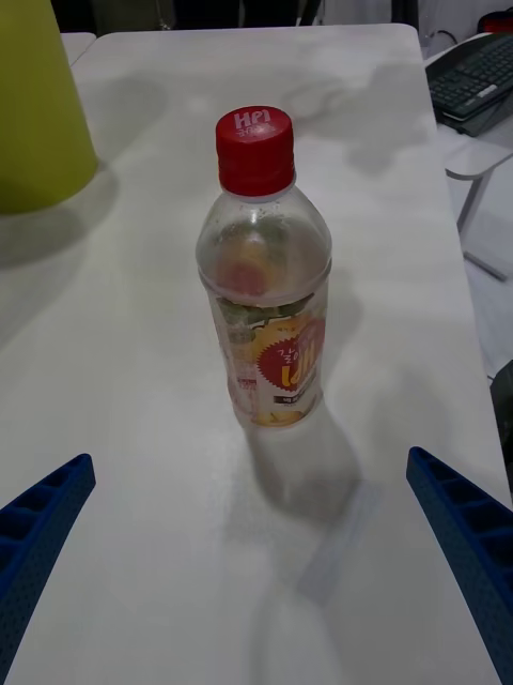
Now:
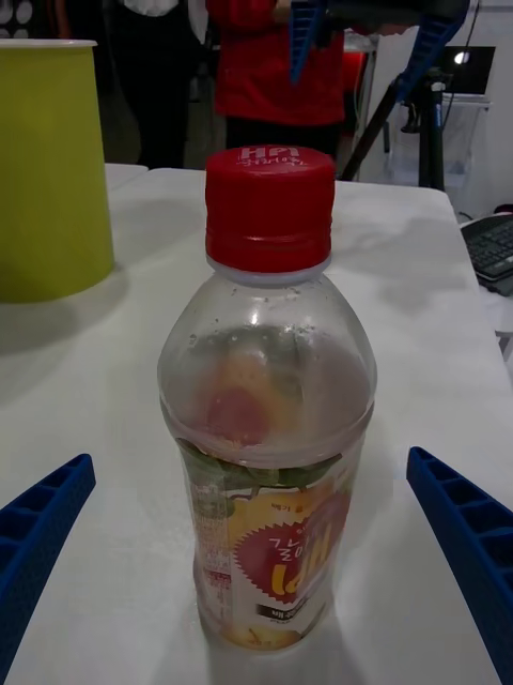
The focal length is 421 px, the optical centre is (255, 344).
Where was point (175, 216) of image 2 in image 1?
[141, 97]
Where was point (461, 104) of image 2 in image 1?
out of view
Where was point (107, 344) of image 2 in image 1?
[116, 240]
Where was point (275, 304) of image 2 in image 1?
[265, 210]
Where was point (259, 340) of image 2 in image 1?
[258, 233]
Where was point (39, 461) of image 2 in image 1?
[95, 340]
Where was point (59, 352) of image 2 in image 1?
[77, 253]
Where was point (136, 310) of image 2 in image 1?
[131, 205]
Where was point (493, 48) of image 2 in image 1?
out of view
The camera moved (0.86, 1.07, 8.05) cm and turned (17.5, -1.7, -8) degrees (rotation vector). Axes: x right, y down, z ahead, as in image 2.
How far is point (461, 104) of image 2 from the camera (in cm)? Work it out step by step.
Match in image 1: out of view, so can't triangulate
Depth ≈ 209.7 cm
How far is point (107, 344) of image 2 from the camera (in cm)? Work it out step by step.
Match in image 1: (116, 240)
Lens distortion: small
With the camera's turn undone = (116, 240) rotated by (-17.5, 1.7, 8) degrees = (140, 354)
Shift in x = 140 − 107 = 33 px
Pixels from centre = 140 − 255 = -115 px
Depth = (focal length × move right − pixels from centre × move ahead) / shift = (421 × 0.86 − (-115) × 8.05) / 33 = (362.06 − (-925.75)) / 33 = 1287.81 / 33 = 39.0 cm
